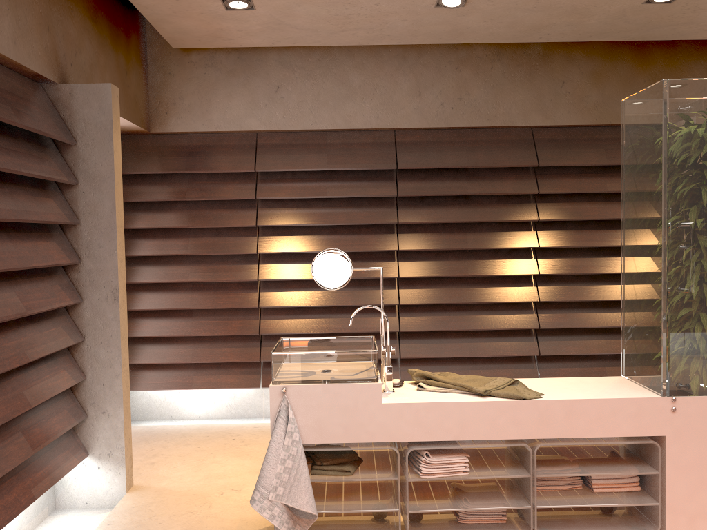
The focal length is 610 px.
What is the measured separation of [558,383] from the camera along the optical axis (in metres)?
2.59

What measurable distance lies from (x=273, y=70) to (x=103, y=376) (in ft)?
7.83

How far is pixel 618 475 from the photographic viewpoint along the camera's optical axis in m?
2.46

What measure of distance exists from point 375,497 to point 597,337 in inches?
100

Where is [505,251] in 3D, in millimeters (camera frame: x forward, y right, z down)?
(4356, 1078, -96)

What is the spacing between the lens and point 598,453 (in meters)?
2.57

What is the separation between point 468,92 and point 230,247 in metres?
1.99

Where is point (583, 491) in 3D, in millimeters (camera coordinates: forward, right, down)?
(2488, 936, 919)

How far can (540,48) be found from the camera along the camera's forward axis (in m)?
4.28

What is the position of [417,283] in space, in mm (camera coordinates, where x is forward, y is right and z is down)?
(4345, 453, 135)

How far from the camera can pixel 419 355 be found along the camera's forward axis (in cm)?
430

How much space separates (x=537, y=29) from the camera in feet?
12.4

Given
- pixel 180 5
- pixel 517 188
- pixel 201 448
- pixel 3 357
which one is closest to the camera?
pixel 3 357

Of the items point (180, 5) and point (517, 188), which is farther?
point (517, 188)

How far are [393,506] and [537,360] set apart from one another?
7.63 ft

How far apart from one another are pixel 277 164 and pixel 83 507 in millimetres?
2394

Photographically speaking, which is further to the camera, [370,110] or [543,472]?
[370,110]

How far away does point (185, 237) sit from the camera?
4.31 metres

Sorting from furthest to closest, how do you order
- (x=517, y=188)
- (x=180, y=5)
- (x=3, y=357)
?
1. (x=517, y=188)
2. (x=180, y=5)
3. (x=3, y=357)

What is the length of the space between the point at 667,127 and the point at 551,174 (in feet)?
6.70

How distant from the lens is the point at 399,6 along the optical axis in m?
3.36

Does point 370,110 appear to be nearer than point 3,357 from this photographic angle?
No

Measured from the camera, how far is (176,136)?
435 cm
